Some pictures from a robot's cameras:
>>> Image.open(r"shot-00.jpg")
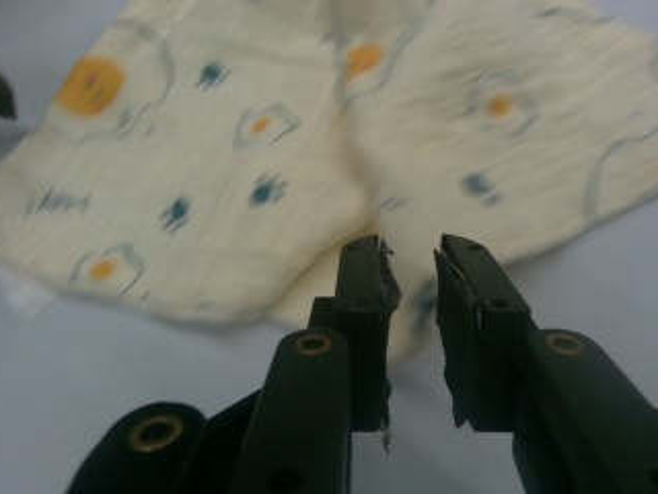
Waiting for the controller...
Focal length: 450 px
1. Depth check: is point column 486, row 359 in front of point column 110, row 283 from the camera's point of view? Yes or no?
Yes.
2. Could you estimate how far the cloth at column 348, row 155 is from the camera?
7.7 inches.
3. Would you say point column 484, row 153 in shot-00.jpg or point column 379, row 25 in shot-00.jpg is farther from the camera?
Point column 379, row 25 in shot-00.jpg.
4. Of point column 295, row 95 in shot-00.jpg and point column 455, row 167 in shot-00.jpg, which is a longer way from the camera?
Point column 295, row 95 in shot-00.jpg.
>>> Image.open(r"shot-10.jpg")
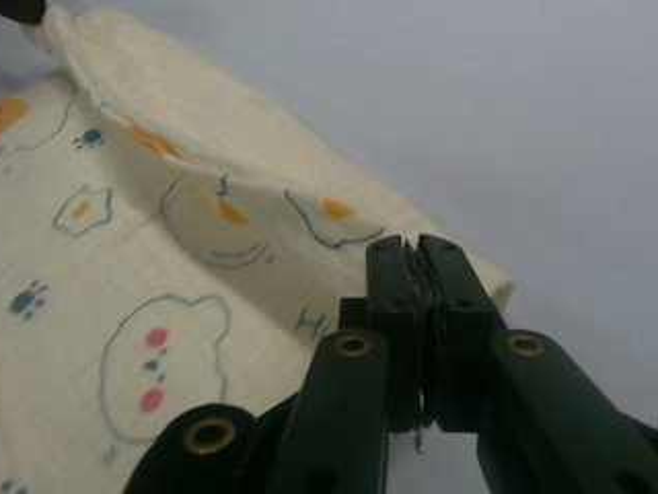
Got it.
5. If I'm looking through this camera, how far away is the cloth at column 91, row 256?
8.0 inches.
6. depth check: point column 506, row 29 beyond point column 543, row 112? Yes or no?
Yes.
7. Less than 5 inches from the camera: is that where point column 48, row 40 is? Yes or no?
No.
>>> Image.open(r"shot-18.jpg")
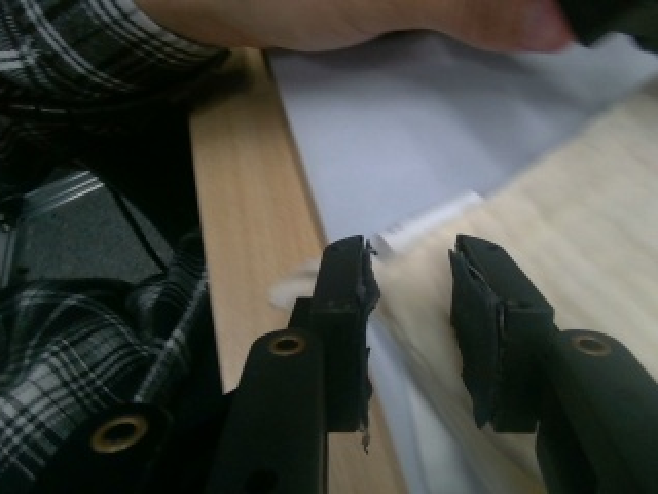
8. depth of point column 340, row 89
7.2 inches.
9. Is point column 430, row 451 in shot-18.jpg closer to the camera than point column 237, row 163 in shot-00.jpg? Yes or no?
Yes.
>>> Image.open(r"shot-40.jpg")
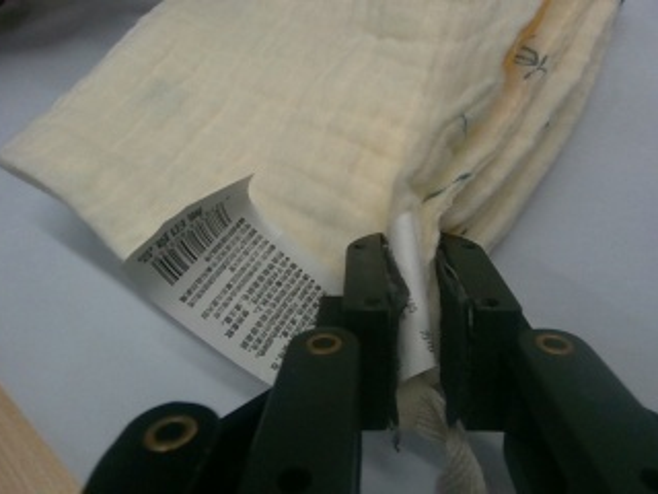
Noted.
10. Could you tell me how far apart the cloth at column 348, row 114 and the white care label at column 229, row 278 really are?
3.0 inches.
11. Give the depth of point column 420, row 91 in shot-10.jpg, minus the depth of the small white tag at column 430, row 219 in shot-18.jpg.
4.1 inches.
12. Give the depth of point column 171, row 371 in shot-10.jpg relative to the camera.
6.6 inches.
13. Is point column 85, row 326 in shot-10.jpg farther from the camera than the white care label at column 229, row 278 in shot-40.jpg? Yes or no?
Yes.
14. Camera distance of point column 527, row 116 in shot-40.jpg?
5.0 inches.
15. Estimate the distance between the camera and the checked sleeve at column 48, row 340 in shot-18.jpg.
9.1 inches.
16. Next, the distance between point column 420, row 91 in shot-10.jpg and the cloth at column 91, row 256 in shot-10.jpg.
7.0 inches.
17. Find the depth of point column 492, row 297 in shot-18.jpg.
2.9 inches.
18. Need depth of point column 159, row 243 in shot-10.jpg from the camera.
7.9 inches.
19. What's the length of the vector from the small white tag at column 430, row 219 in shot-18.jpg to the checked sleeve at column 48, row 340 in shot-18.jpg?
8.0 inches.
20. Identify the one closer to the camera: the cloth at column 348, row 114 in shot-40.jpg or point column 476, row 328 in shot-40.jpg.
Point column 476, row 328 in shot-40.jpg.
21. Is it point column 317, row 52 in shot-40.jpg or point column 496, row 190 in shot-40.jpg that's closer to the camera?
Point column 496, row 190 in shot-40.jpg.
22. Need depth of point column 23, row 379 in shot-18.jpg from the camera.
8.2 inches.
